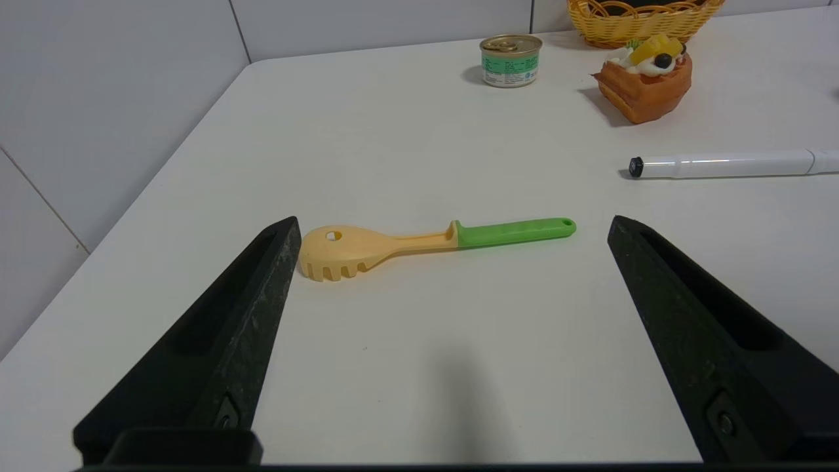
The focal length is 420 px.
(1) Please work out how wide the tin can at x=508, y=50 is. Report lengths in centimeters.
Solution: Roughly 5.9 cm
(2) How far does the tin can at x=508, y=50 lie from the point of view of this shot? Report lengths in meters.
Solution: Roughly 0.456 m
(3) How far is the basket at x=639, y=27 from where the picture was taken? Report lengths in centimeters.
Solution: Roughly 48.8 cm
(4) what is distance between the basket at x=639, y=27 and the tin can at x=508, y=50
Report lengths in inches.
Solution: Roughly 6.6 in
